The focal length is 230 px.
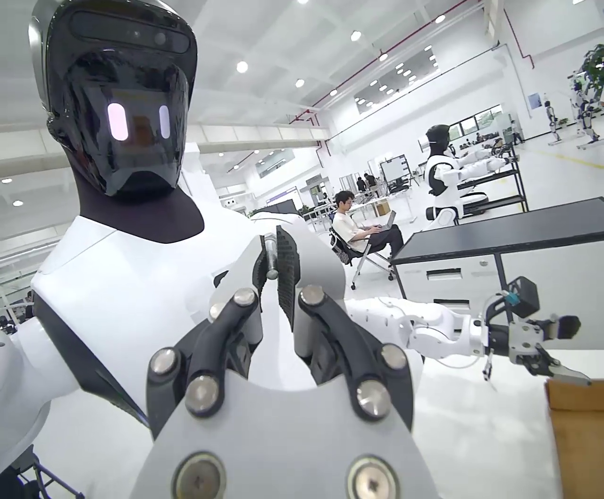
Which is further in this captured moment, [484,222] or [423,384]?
[484,222]

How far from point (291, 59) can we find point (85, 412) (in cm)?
695.9

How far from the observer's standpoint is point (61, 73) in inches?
7.75

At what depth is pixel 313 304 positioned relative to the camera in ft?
0.271

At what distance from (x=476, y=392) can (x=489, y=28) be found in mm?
8096

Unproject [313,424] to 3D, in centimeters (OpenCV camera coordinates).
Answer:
(0.6, 4.3, 5.3)

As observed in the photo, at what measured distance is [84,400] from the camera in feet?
9.676

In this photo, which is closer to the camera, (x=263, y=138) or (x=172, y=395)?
(x=172, y=395)

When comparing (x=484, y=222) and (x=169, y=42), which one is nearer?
(x=169, y=42)

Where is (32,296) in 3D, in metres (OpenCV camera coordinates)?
(-0.285, 0.060, 0.239)

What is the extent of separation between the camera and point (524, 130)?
488.5cm

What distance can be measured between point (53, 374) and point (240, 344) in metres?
0.314

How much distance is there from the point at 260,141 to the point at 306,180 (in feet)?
6.100

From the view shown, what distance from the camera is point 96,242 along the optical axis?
252 mm

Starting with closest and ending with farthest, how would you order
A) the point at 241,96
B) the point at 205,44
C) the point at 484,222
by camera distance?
the point at 484,222
the point at 205,44
the point at 241,96

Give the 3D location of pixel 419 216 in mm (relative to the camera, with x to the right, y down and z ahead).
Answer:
(2684, -517, 4614)

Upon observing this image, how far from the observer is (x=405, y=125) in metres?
6.319

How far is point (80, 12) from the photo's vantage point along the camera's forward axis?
174mm

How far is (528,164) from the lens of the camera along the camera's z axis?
4230 mm

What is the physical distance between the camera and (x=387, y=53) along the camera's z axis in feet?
18.635

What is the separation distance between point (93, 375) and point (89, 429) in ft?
11.475

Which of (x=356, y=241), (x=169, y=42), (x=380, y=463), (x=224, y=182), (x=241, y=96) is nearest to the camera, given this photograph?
(x=380, y=463)

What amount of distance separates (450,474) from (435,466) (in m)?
0.029
